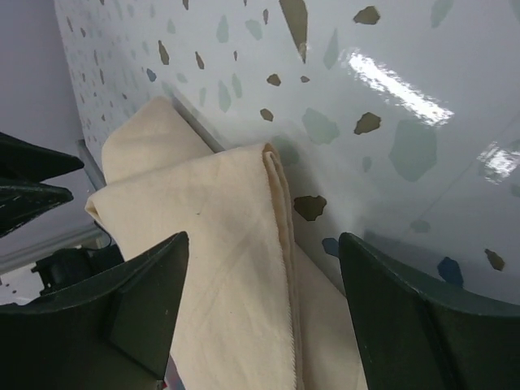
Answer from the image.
[request] Measure how far the cloth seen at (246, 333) is from the gripper's fingertips.
a) 0.5in b) 2.2in c) 0.9in d) 1.4in
[reply] b
